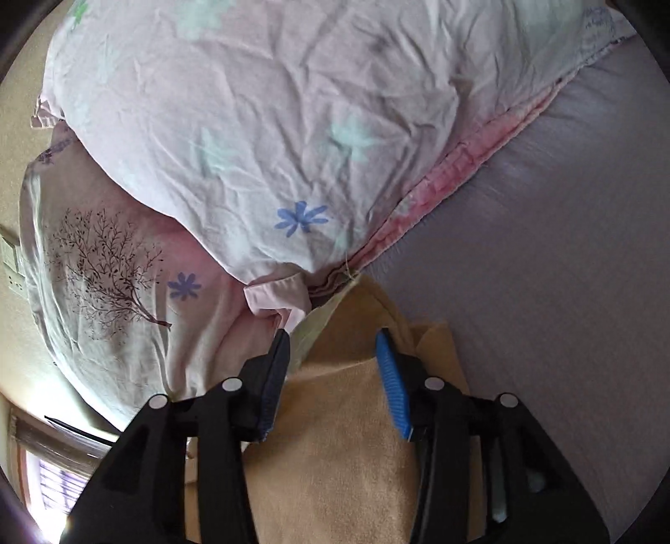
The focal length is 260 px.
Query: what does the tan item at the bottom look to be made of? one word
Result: Fabric
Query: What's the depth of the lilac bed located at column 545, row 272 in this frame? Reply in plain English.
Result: The camera sees the lilac bed located at column 545, row 272 at a depth of 3.4 in.
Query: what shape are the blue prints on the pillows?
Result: They're shaped like simple flowers with several narrow petals.
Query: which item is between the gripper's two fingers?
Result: A tan cloth is between the gripper's fingers.
